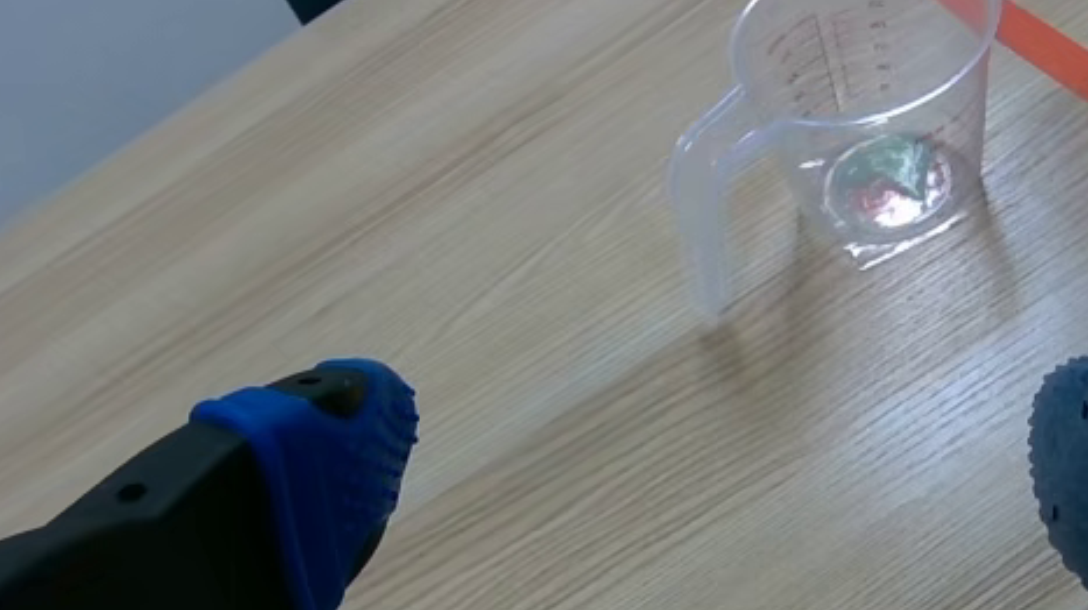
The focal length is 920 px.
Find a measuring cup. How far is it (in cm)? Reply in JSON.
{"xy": [863, 43], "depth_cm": 36.5}
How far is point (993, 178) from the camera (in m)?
0.369
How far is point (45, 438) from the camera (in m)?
0.486
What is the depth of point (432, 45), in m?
0.549
